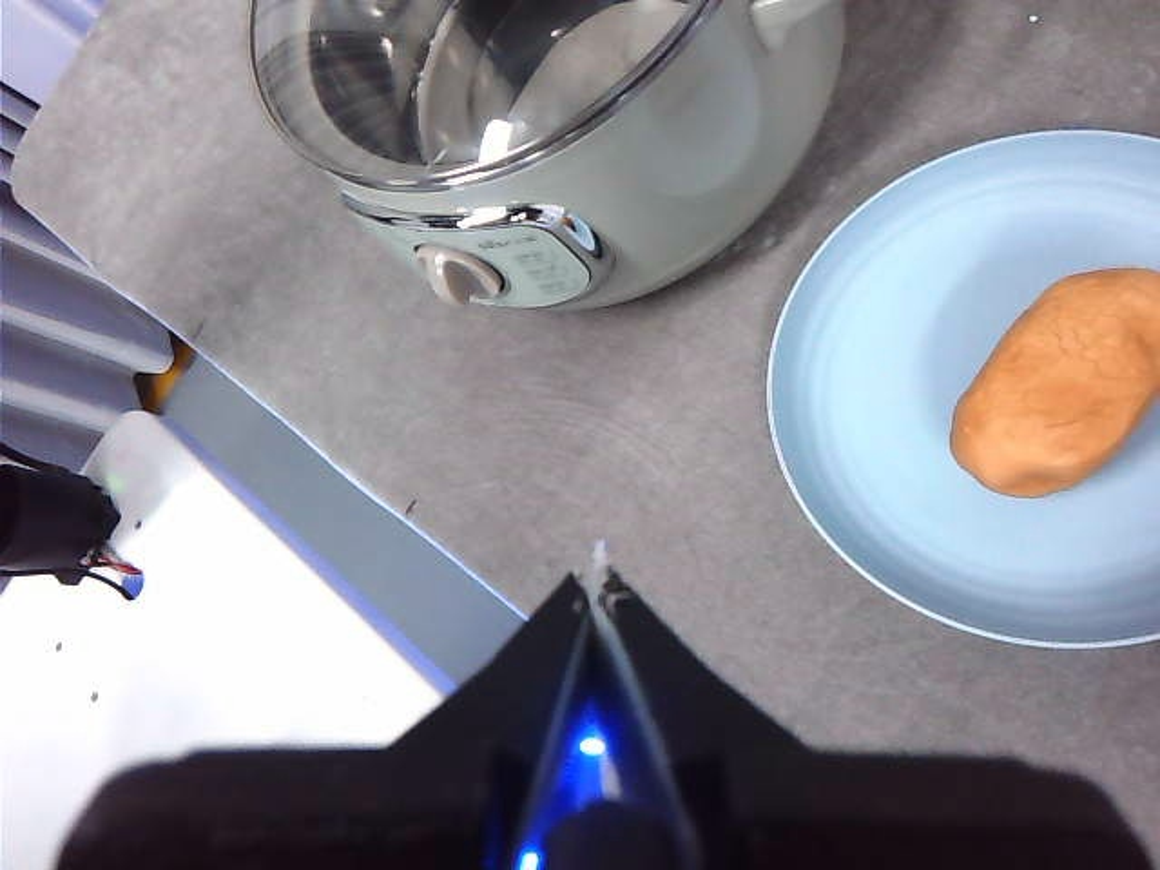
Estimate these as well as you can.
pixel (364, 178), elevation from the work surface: 5.2 in
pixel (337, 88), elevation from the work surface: 4.4 in
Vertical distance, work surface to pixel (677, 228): 2.3 in
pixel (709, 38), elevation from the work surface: 4.9 in
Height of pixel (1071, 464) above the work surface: 2.0 in
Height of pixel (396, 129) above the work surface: 2.9 in
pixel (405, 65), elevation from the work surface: 2.7 in
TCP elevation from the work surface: 9.0 in
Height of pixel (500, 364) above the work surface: 0.0 in
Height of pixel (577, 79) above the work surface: 1.0 in
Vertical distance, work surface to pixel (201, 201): 0.0 in
